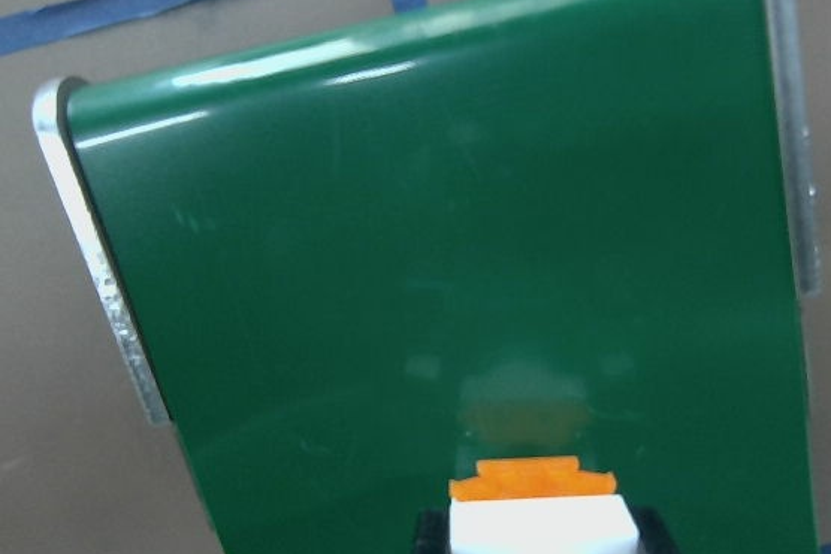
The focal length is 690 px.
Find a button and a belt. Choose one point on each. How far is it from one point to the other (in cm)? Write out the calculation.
Button: pixel (538, 538), depth ≈ 13.2 cm
Belt: pixel (447, 239), depth ≈ 15.3 cm
Offset across the image ≈ 6.2 cm
Depth offset = 15.3 - 13.2 = 2.1 cm
Total distance = √(offset across the image² + depth offset²) = √(6.2² + 2.1²) = 6.5 cm
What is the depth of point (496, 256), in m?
0.153
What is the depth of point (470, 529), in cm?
13.4
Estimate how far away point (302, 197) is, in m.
0.152
